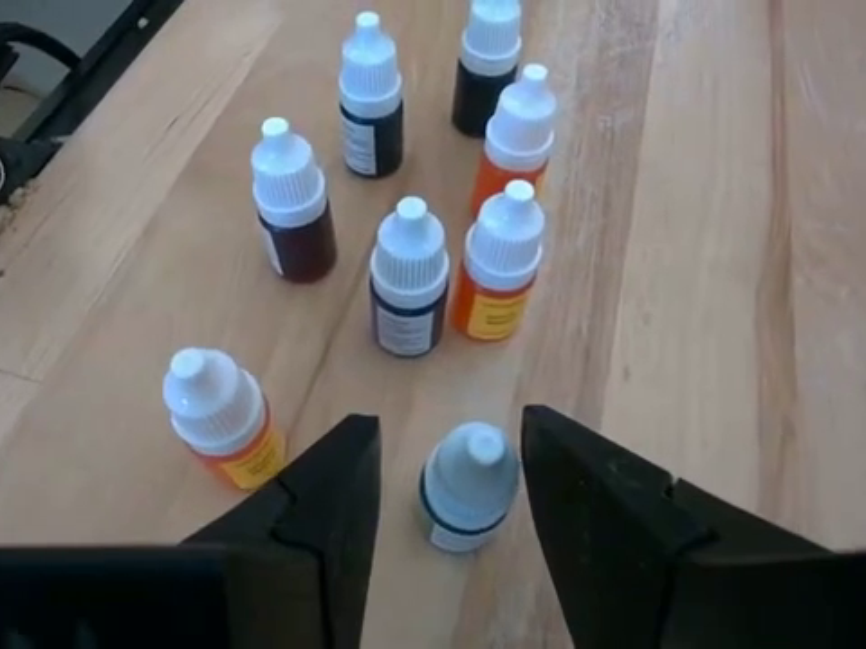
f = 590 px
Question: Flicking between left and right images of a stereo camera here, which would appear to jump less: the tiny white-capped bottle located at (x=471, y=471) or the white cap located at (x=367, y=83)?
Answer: The white cap

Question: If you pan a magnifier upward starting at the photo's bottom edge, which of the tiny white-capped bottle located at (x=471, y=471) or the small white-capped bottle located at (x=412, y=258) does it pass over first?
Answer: The tiny white-capped bottle

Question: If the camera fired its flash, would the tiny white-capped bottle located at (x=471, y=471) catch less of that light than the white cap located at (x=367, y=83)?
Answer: No

